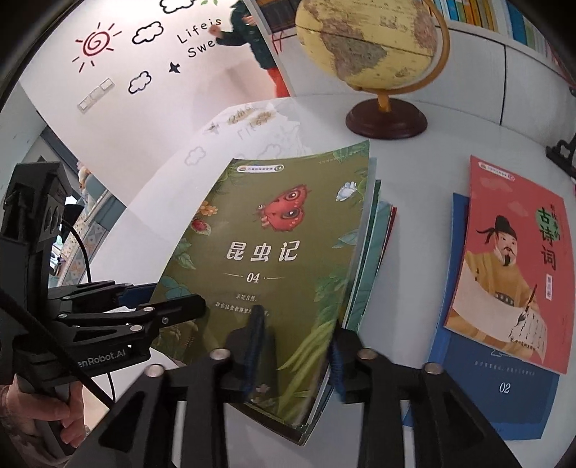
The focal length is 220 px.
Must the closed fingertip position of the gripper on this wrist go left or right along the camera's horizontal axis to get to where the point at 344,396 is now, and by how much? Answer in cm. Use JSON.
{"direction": "right", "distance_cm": 1.8}

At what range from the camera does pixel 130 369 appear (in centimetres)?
21.0

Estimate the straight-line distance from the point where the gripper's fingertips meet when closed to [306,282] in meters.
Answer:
0.02

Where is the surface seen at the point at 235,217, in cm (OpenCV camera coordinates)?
(-5.1, -3.5, 19.8)

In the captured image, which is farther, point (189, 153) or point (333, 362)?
point (189, 153)

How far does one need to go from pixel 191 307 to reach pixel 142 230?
33.7 cm

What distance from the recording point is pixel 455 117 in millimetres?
249

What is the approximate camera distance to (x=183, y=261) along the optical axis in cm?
18.2

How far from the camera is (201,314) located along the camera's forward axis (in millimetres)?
150

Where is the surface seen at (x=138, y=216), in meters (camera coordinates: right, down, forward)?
(-0.353, -0.088, 0.420)

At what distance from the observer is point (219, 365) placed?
0.07m

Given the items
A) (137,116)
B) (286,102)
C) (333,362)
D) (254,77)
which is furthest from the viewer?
(254,77)

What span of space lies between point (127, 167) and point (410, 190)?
145.8 centimetres

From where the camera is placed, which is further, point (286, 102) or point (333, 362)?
point (286, 102)

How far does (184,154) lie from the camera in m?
0.50

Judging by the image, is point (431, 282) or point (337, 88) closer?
point (431, 282)

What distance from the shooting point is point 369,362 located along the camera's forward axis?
0.07m

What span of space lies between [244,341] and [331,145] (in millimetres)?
299

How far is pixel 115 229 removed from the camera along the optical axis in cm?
45.4

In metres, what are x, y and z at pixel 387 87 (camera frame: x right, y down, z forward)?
(0.126, -0.218, 0.207)

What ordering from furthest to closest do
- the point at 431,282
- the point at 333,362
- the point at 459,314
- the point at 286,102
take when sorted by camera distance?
the point at 286,102, the point at 431,282, the point at 459,314, the point at 333,362

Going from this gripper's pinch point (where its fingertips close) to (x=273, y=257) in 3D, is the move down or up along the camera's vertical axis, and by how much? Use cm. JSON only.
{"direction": "up", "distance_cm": 3.5}

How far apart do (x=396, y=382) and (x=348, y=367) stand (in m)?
0.02

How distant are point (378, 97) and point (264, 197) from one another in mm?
257

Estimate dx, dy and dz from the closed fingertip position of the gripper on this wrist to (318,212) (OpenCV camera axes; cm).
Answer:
(2.0, -6.9, 3.9)

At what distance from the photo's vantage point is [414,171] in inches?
8.79

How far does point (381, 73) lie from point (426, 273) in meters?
0.22
